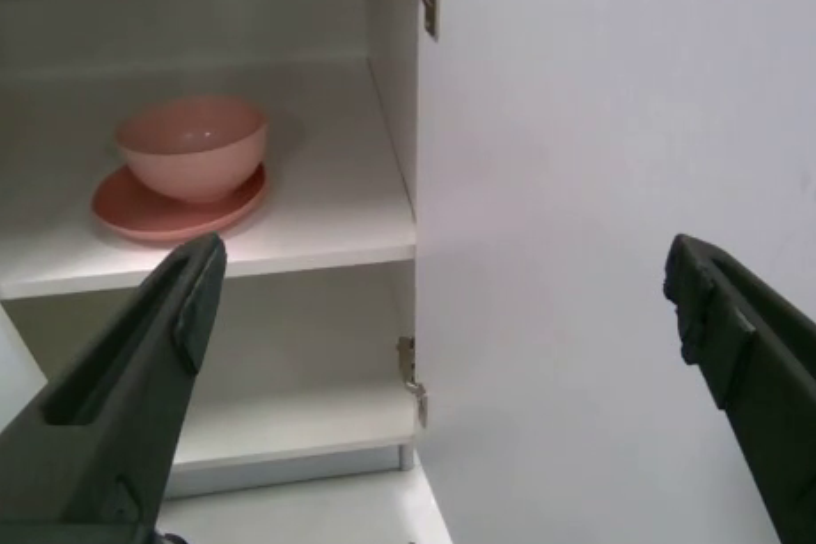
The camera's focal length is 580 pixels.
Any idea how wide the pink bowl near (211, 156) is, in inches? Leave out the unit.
5.1

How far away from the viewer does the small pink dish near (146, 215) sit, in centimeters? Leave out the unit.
51.7

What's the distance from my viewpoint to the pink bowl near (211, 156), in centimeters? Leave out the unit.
49.4

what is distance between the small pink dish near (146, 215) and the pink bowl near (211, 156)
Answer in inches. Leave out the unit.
3.4

